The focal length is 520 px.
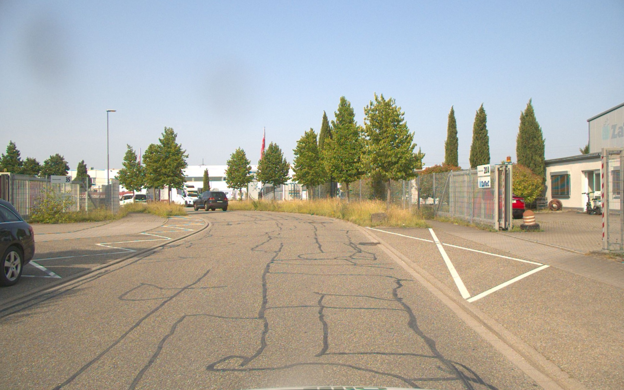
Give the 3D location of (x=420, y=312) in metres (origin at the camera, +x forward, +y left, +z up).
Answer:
(6.83, -1.34, -1.49)

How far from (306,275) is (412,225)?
37.9ft

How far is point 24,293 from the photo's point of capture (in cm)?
826

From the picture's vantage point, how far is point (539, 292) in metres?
7.54

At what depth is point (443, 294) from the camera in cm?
799

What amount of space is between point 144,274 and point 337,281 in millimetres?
3875

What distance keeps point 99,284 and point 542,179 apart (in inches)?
1040

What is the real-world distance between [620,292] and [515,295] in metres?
1.35

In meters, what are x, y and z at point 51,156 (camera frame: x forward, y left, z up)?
(56.11, 28.35, 3.55)

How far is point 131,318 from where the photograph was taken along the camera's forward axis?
21.2 feet

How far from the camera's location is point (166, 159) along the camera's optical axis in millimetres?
37020

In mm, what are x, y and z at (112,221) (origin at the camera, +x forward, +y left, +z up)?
(25264, 9824, -1374)

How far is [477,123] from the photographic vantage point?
4155 cm

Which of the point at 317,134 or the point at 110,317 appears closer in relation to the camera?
the point at 110,317

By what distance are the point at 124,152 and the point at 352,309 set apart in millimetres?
44956

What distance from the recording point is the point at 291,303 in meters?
7.29

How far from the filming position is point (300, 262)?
37.3 ft

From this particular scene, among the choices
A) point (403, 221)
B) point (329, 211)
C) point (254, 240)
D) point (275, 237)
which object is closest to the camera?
point (254, 240)

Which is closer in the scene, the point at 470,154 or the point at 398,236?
the point at 398,236

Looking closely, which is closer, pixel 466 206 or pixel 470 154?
pixel 466 206

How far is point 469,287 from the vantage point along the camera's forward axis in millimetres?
8237

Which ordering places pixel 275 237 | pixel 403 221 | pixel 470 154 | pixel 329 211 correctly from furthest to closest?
pixel 470 154
pixel 329 211
pixel 403 221
pixel 275 237

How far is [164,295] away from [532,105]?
30941mm
